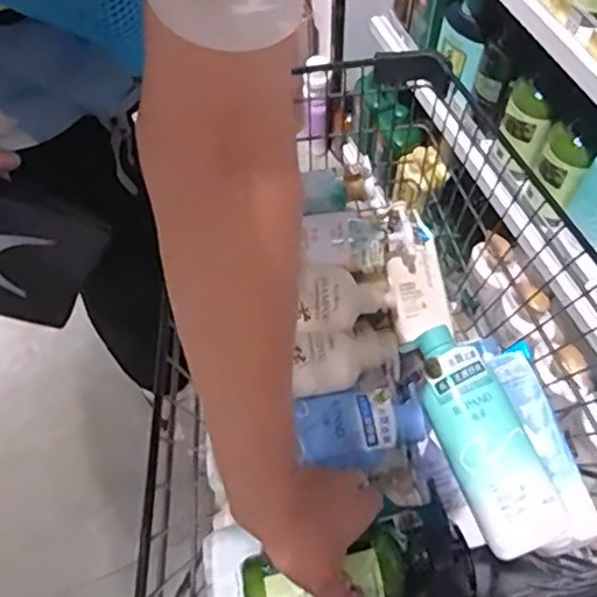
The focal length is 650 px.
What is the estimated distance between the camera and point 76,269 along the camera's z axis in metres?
0.38

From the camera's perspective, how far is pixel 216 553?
59.0 cm

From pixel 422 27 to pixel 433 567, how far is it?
770 millimetres

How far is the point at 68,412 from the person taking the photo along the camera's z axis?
124.8 cm

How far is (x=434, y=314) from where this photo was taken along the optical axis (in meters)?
0.84

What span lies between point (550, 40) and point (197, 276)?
1.717 feet

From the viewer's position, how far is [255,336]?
1.377 ft

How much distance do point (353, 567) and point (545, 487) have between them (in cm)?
20.7

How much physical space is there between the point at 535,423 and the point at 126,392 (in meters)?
0.79

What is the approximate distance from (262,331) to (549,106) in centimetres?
57.2

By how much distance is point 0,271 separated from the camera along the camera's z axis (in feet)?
1.17

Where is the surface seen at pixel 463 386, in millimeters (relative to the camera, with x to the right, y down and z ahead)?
(165, 84, 659)

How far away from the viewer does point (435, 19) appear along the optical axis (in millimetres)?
943

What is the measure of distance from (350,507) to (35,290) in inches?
11.03

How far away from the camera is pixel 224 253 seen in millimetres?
385

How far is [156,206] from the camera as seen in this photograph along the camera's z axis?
1.246ft

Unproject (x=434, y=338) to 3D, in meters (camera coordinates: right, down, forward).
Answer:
(0.144, 0.039, 0.690)

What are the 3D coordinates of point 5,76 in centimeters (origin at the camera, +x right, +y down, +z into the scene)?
(-24.7, -18.9, 54.1)
